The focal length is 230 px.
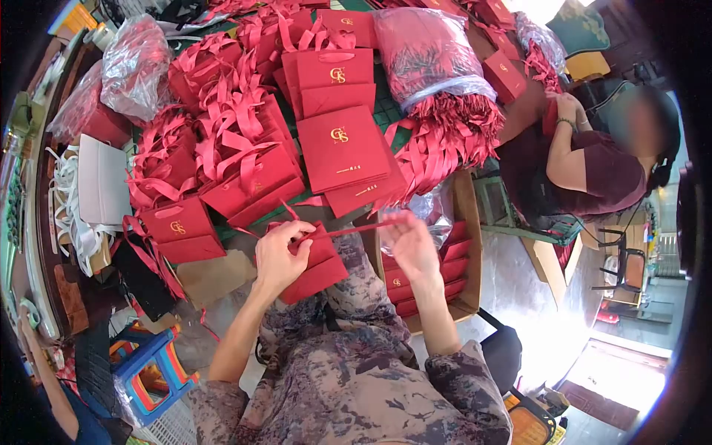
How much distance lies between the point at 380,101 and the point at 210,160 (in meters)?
0.349

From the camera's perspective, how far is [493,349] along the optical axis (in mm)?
586

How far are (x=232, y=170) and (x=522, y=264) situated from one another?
145.2cm

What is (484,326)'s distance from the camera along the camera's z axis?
1010 mm

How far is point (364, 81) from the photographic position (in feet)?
1.217

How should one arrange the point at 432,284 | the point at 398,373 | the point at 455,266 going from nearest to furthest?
the point at 398,373 < the point at 432,284 < the point at 455,266

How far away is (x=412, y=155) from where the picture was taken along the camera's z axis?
1.384ft

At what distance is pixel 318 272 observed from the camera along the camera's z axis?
1.452 feet

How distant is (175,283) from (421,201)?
73.5 centimetres

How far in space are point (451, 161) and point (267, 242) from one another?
1.320 feet

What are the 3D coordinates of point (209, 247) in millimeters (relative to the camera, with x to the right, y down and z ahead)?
(-247, 48, 360)

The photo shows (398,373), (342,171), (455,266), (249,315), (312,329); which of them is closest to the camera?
(398,373)

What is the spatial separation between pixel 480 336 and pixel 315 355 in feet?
3.421

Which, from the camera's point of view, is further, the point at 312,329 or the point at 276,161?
the point at 312,329

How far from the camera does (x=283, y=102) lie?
39.3 centimetres

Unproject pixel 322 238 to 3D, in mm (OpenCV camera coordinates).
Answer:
(-42, 31, 404)

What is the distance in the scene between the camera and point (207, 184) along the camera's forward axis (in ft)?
0.911

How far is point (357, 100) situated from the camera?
15.16 inches

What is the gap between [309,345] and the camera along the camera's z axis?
35.0 cm

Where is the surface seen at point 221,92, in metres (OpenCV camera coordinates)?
(-0.218, -0.224, 0.311)

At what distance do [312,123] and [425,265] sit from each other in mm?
314

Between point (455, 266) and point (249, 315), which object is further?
point (455, 266)
